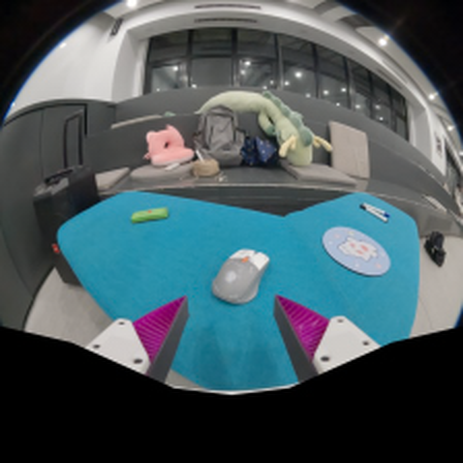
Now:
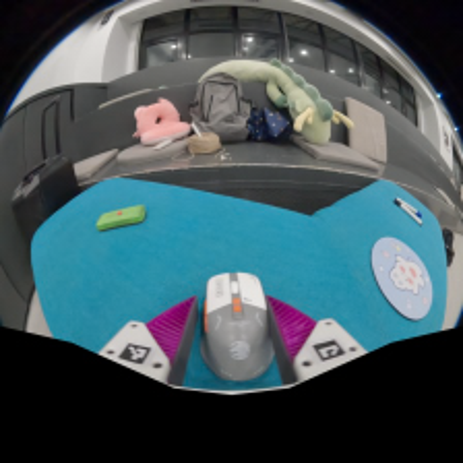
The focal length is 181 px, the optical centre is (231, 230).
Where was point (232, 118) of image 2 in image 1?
[229, 147]
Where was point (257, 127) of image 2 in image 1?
[249, 153]
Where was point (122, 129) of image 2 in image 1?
[134, 150]
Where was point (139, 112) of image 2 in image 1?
[150, 136]
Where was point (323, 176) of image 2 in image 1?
[301, 192]
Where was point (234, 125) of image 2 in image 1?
[230, 152]
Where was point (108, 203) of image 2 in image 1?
[134, 207]
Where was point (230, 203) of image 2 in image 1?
[226, 209]
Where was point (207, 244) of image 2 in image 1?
[212, 229]
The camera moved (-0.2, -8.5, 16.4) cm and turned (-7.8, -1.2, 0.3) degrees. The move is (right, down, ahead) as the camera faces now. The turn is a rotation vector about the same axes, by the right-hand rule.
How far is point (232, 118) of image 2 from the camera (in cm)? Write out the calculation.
Same point in image 1: (229, 147)
Lens distortion: too large to triangulate
Depth by eye ~ 83.3 cm
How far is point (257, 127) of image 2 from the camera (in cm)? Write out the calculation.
Same point in image 1: (249, 153)
Lens distortion: too large to triangulate
Depth by eye ~ 89.3 cm
